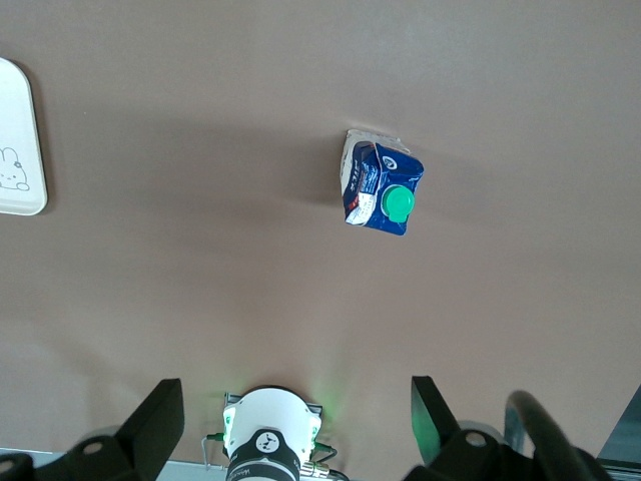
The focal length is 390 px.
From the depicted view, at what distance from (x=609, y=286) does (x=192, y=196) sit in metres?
0.691

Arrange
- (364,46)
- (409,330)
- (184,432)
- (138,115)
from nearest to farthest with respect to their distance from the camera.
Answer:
(364,46), (138,115), (409,330), (184,432)

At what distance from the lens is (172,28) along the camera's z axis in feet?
1.636

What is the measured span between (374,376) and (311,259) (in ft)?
0.868

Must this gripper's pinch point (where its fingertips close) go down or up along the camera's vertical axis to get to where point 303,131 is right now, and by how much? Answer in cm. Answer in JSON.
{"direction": "up", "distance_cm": 21.6}

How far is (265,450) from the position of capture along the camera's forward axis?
61.4cm

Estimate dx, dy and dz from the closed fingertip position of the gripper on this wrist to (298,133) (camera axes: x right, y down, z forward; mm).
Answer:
(-23, -213, 386)

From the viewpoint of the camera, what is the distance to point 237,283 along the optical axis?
2.111ft

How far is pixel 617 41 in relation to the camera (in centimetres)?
50.0

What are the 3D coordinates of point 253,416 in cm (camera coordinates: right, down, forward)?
(-12.2, 30.9, 68.3)

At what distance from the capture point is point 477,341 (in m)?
0.684

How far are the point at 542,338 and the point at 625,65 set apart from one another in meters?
0.439

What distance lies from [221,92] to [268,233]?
0.705ft

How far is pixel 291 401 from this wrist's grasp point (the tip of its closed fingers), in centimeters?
60.3

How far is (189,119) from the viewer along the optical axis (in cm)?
54.3

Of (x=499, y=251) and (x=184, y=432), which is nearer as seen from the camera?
(x=499, y=251)

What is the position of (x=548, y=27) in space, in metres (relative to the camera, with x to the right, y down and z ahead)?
(0.291, -0.276, 0.495)

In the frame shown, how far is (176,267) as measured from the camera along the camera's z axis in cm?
63.2

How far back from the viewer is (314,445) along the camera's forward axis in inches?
30.15

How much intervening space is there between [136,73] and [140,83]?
0.043 feet

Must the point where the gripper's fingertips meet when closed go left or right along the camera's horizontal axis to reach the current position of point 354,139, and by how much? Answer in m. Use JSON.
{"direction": "right", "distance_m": 0.050}

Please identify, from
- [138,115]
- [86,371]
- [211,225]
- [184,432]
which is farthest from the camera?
[184,432]

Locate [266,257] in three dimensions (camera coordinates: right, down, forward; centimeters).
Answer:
(-9.0, 2.4, 62.4)

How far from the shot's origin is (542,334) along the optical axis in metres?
0.677

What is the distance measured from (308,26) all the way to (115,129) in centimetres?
30.6

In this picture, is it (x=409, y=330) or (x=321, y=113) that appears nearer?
(x=321, y=113)

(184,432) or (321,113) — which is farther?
(184,432)
